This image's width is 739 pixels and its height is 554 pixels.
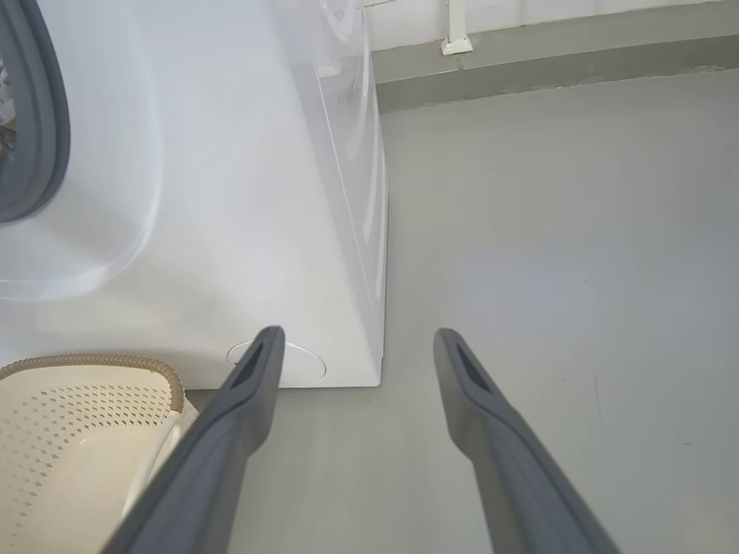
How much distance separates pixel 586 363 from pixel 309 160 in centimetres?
39.3

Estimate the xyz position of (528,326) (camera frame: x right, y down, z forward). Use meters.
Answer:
(0.198, 0.062, 0.477)

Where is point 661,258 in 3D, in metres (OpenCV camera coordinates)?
(0.390, -0.025, 0.512)

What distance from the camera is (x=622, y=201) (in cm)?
59.2

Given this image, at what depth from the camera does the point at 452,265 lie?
0.56 metres

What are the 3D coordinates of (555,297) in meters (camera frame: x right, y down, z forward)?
(0.242, 0.027, 0.500)

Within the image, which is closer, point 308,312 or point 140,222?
point 140,222

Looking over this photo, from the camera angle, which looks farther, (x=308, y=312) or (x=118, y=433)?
(x=118, y=433)

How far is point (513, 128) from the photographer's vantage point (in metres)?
0.78

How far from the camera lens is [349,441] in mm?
418

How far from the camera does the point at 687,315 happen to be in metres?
0.45

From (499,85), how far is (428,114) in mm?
164

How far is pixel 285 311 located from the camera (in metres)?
0.33

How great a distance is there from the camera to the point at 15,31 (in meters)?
0.18

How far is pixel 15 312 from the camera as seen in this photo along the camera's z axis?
0.35 m

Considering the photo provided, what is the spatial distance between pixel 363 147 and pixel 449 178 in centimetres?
34.2

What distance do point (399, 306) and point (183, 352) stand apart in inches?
11.06

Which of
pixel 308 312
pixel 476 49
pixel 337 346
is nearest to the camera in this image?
pixel 308 312

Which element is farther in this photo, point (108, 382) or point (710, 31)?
point (710, 31)

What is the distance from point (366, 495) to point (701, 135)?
80.4 cm

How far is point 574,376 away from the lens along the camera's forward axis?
427mm

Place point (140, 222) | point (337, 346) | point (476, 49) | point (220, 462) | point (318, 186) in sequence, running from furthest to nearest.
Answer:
point (476, 49) → point (337, 346) → point (140, 222) → point (318, 186) → point (220, 462)

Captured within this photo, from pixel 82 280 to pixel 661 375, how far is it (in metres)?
0.59
